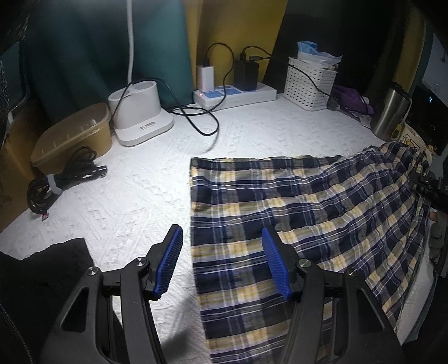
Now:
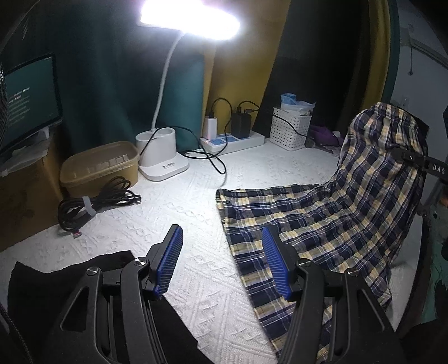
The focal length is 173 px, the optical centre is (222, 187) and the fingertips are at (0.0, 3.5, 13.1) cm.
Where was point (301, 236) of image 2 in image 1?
[303, 242]
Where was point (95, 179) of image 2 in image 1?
[59, 153]
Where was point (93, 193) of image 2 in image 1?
[59, 168]
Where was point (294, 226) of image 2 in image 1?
[295, 223]
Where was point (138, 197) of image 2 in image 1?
[103, 169]
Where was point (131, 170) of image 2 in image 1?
[100, 136]
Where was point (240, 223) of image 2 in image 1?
[216, 211]
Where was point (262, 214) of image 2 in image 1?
[251, 197]
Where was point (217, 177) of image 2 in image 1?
[204, 138]
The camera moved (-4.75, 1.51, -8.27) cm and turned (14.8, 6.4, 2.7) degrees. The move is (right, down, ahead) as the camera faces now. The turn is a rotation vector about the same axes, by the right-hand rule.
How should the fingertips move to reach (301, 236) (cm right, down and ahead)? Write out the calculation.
Same point in image 1: (303, 242)
Lens distortion: significant, but it mostly cancels in the depth
With the camera's turn undone = (303, 242) rotated by (-14.8, -6.4, -2.7) degrees = (292, 289)
Disparity in y = 289 - 236 = 53 px
Pixels from centre = 289 - 187 = 102 px
Depth = (focal length · move down - pixels from centre · move ahead) / disparity = (173 · 1.51 - 102 · (-8.27)) / 53 = (261.23 - (-843.54)) / 53 = 1104.77 / 53 = 20.8 cm
Right of the camera ≈ 10.7 cm
Down from the camera ≈ 6.6 cm
Offset = (right, down, depth) - fingertips = (10.7, 6.6, 20.8) - (0.0, 3.5, 13.1) = (10.7, 3.1, 7.7) cm
If I closed now, would that point be between the fingertips? no
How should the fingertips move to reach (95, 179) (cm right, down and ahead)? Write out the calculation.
Same point in image 1: (59, 153)
Lens distortion: too large to triangulate
Estimated depth ≈ 22.1 cm
Right of the camera ≈ -20.2 cm
Down from the camera ≈ -1.3 cm
Offset = (right, down, depth) - fingertips = (-20.2, -1.3, 22.1) - (0.0, 3.5, 13.1) = (-20.2, -4.8, 9.0) cm
If I closed now, would that point be between the fingertips? no
